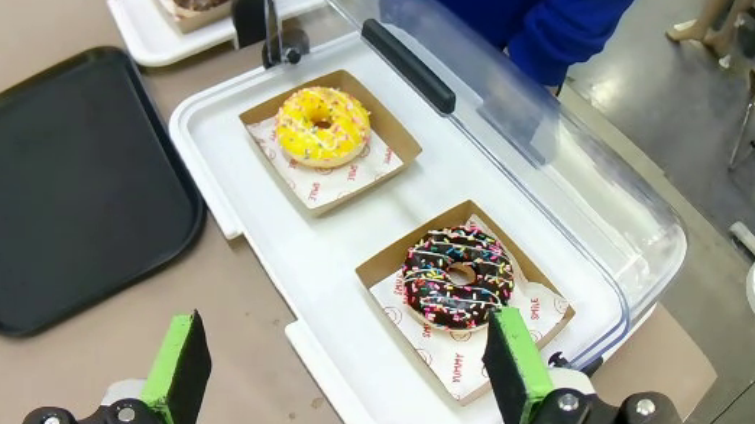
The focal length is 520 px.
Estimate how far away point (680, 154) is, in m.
1.748
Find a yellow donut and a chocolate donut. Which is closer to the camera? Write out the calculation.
Yellow donut: pixel (323, 123), depth ≈ 52.3 cm
Chocolate donut: pixel (463, 251), depth ≈ 42.6 cm
Compare the depths: 42.6 < 52.3
Answer: chocolate donut
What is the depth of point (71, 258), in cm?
44.1
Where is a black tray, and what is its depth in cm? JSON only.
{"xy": [78, 196], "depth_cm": 48.4}
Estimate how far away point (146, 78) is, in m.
0.595
